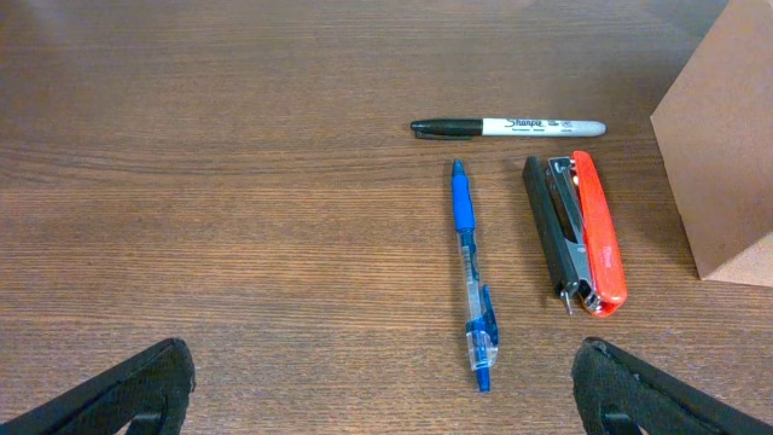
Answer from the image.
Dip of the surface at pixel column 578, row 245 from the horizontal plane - 11°
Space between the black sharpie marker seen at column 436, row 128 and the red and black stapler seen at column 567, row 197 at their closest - 2.2 centimeters
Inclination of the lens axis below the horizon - 56°
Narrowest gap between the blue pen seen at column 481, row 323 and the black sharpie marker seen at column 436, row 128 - 3.0 centimeters
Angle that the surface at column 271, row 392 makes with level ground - 0°
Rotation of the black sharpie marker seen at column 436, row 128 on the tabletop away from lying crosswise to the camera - 2°
